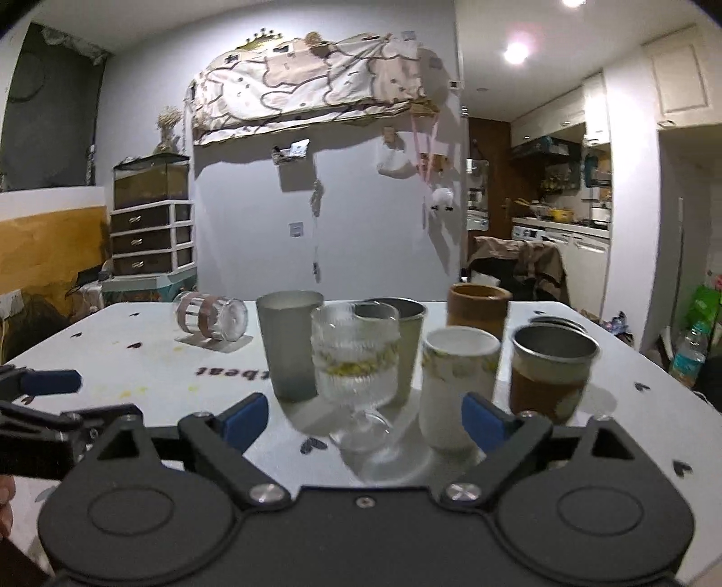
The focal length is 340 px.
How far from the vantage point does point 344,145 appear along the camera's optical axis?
3.974 feet

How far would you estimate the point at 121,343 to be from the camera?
0.517 m

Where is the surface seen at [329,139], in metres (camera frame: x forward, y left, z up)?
(1.204, 0.154, 0.690)

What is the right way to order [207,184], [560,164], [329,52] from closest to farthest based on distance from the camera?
[329,52], [207,184], [560,164]

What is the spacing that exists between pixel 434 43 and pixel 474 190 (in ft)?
7.743

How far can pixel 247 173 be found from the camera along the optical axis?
1249 mm

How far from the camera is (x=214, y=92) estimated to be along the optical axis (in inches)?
43.31

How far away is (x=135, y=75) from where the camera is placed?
41.82 inches

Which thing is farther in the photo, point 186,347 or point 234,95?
point 234,95

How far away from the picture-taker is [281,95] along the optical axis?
111.5 centimetres

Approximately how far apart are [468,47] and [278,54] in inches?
48.64

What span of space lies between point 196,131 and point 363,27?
84.7cm

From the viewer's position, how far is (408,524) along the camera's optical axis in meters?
0.048

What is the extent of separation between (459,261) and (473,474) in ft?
4.444

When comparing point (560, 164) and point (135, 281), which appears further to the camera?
point (560, 164)

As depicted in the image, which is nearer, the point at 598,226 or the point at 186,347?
the point at 186,347

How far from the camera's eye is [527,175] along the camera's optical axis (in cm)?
313.4

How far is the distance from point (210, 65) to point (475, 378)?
162.7 centimetres

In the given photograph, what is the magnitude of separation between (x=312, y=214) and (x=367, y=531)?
1.350 m

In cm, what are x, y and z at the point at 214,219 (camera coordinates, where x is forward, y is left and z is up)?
(131.0, 66.9, 40.7)

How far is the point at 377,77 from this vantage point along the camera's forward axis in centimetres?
109.2

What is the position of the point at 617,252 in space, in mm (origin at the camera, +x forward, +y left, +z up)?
(1566, -1471, 364)

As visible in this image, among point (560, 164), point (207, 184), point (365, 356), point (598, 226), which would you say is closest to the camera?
point (365, 356)
